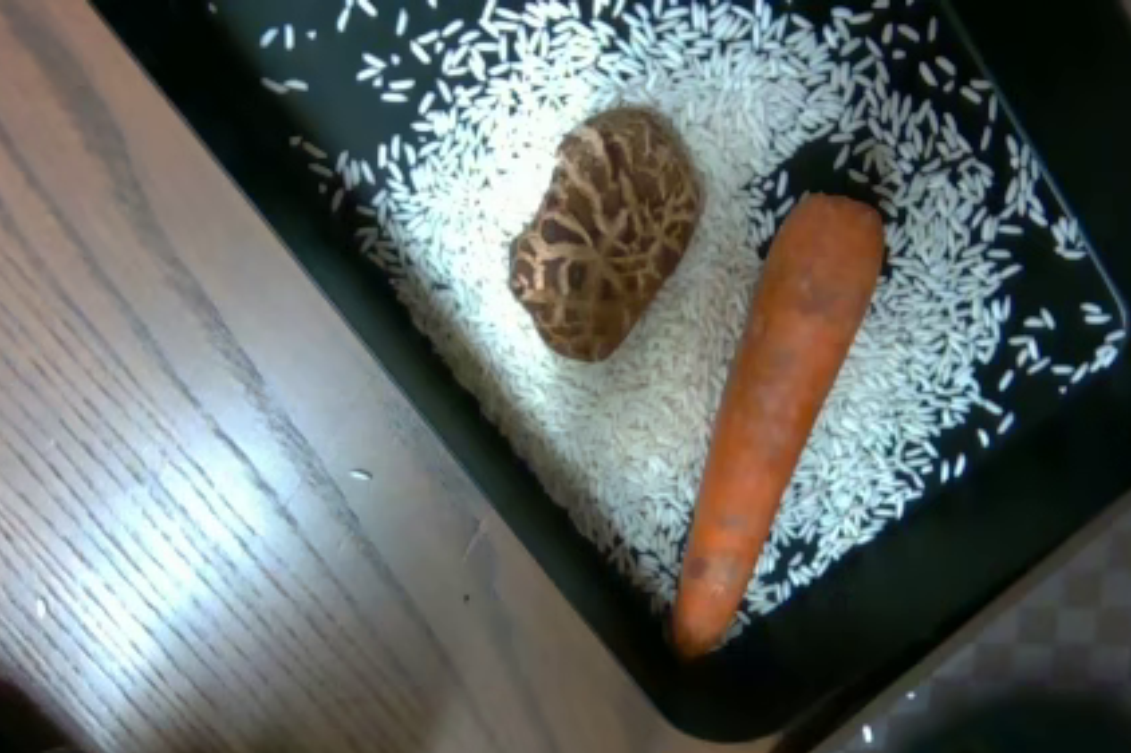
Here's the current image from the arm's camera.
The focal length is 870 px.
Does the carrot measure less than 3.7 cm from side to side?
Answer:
Yes
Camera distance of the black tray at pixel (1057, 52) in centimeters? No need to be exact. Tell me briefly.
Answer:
Roughly 21 cm from the viewpoint.
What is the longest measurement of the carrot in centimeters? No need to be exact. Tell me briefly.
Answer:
Probably 13 cm.
